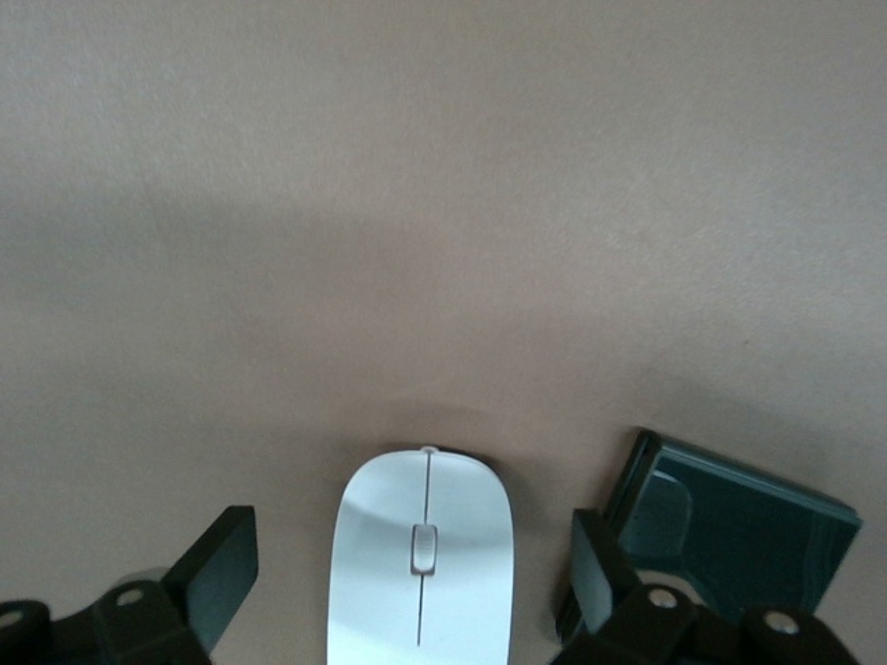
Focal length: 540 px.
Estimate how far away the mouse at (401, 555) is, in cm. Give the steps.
Actual span ≈ 5.4 cm
Endpoints: (331, 555), (513, 555)
Span in pixels = 513 - 331 = 182 px
Distance = focal length * actual span / span in pixels = 540 * 5.4 / 182 = 16.0 cm
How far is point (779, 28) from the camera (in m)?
0.15
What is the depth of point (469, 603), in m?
0.16
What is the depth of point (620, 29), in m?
0.15
